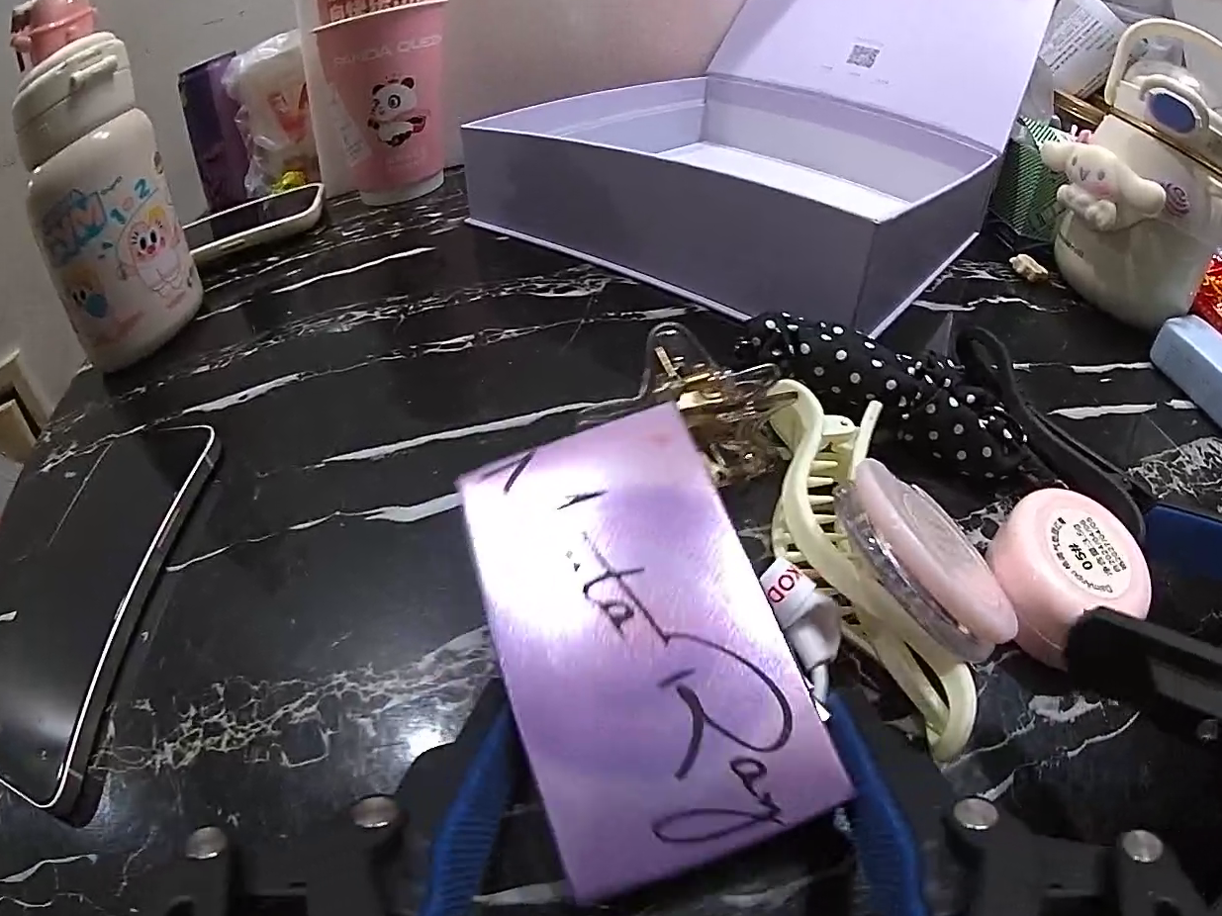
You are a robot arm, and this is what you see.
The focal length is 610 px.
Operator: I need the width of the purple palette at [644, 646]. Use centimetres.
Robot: ~4.9 centimetres
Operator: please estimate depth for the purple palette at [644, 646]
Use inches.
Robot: ~4.1 inches
